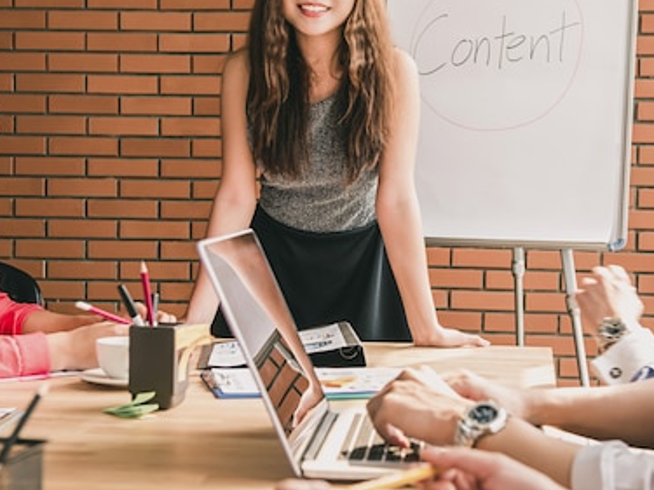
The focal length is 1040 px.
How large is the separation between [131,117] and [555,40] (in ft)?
5.25

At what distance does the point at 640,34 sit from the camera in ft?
11.4

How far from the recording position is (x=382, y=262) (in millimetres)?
2446

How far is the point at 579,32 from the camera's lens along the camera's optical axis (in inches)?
109

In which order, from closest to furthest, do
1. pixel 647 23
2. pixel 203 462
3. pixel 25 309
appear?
pixel 203 462 → pixel 25 309 → pixel 647 23

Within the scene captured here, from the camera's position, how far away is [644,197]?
11.5 ft

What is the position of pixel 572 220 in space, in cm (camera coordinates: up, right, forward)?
(6, 65, 276)

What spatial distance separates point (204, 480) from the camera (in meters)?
1.18

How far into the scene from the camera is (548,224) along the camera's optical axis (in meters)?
2.77

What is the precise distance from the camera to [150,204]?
372cm

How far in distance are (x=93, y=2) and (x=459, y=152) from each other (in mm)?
1568

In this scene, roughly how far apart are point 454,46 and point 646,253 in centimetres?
116

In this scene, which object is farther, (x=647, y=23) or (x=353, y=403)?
(x=647, y=23)

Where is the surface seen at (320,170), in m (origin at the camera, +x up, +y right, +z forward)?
(0.17, -0.02, 2.35)

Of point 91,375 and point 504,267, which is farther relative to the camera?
point 504,267

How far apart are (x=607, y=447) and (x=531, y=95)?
1.80 metres

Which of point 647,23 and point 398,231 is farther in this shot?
point 647,23

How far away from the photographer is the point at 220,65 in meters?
3.65

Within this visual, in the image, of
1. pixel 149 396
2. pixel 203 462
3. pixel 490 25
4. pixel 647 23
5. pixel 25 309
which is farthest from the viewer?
pixel 647 23

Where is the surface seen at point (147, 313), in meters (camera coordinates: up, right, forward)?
(-0.11, -0.28, 1.64)

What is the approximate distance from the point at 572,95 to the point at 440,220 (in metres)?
0.49

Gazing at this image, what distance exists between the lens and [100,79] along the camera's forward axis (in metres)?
3.70

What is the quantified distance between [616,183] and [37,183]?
2.06m
